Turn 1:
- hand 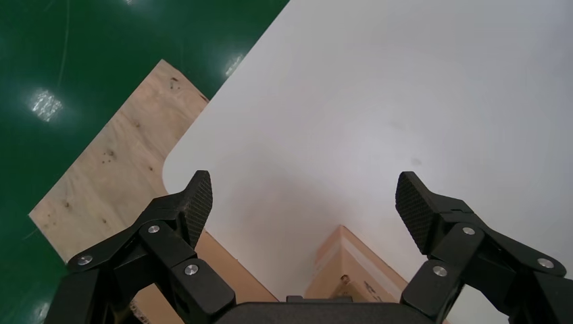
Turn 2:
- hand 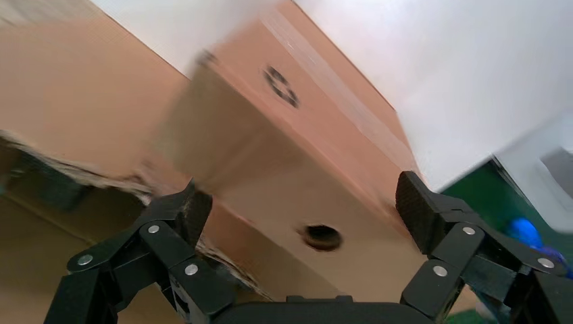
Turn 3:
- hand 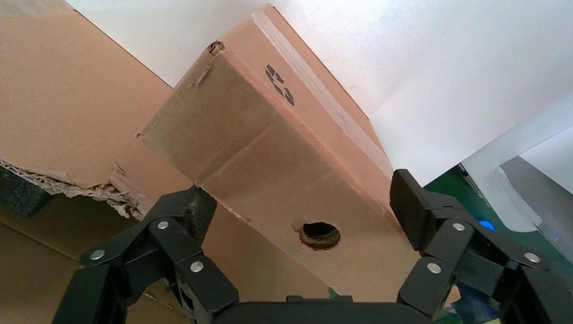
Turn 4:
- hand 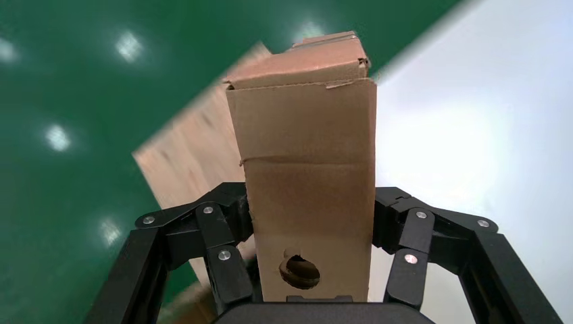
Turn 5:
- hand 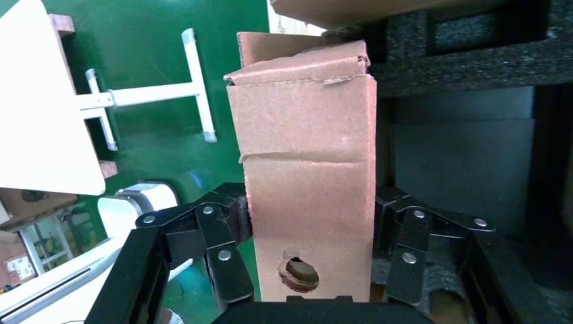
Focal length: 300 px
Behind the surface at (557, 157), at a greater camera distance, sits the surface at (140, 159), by 161 centimetres.
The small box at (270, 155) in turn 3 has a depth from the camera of 12 centimetres.
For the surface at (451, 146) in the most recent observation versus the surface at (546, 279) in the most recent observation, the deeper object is the surface at (451, 146) in the most recent observation.
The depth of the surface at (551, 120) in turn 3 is 41 centimetres.
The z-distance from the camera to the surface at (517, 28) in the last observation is 29 centimetres.
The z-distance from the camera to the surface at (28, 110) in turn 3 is 19 centimetres.
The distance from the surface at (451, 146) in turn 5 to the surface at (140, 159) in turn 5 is 197 centimetres.
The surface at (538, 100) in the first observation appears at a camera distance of 38 centimetres.
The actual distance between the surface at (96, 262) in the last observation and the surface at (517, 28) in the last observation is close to 188 centimetres.
